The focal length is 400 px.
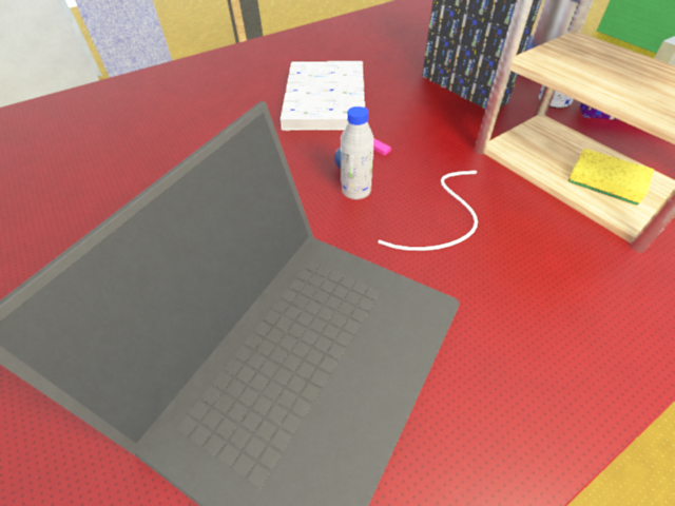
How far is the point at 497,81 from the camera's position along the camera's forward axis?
638 millimetres

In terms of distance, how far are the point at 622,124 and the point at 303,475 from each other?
85.1 cm

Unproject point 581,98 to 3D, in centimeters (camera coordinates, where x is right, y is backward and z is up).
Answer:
(33.6, -55.6, 21.2)

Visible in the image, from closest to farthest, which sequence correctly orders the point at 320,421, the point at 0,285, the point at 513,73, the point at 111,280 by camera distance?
1. the point at 111,280
2. the point at 320,421
3. the point at 0,285
4. the point at 513,73

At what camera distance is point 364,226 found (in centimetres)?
62.8

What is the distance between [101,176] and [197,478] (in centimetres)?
55.9

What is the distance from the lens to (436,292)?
1.744ft

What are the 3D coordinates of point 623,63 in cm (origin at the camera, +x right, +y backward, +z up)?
(42.7, -60.3, 28.2)

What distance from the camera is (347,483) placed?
15.40 inches

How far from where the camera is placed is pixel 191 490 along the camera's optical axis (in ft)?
1.279

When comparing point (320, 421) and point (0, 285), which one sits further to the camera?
point (0, 285)

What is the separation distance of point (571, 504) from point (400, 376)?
110.7 centimetres

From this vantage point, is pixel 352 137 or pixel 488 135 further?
pixel 488 135

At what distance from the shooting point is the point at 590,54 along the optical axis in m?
0.625

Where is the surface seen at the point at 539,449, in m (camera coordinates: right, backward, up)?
(0.209, -0.418, -0.203)

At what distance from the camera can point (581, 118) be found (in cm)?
80.7

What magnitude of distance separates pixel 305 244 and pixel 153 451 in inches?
12.22

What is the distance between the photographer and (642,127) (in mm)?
511

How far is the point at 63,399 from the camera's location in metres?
0.339

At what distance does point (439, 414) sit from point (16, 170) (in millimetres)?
825

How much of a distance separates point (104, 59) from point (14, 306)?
2060 millimetres

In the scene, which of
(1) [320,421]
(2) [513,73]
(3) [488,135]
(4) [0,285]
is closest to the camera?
(1) [320,421]
